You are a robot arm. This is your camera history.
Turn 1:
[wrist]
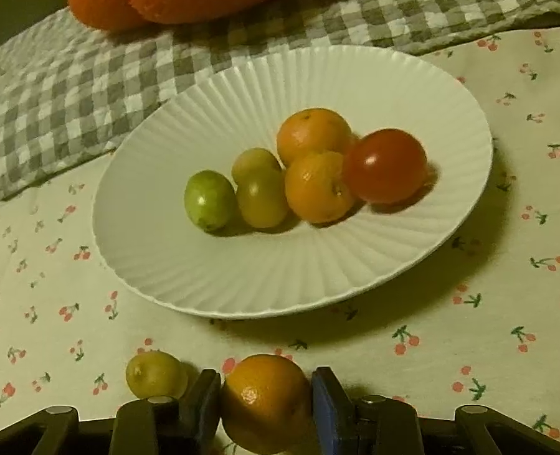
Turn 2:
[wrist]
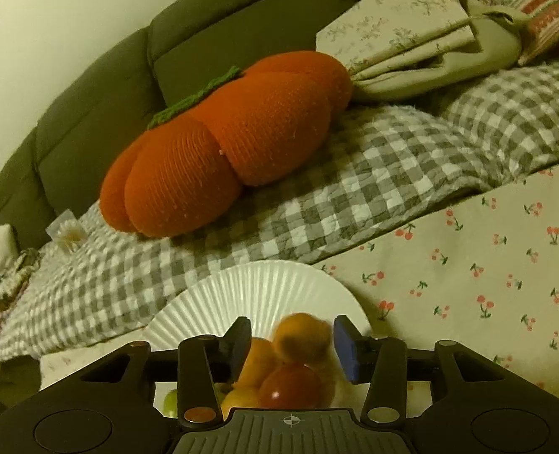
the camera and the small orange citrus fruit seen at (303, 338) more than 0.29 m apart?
no
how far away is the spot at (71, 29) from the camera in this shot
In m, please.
0.746 m
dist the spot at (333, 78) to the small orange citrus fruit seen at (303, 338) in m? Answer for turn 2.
0.267 m
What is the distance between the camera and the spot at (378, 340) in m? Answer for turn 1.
0.181 m
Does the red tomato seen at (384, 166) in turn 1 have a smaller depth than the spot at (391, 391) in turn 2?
no
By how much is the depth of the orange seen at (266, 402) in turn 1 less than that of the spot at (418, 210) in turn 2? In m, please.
0.118 m
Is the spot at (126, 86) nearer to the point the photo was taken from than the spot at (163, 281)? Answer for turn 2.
no
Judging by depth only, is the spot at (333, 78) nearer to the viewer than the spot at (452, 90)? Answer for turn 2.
yes
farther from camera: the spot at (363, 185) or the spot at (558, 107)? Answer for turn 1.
the spot at (558, 107)
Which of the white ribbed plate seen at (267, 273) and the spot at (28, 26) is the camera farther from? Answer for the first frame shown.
the spot at (28, 26)
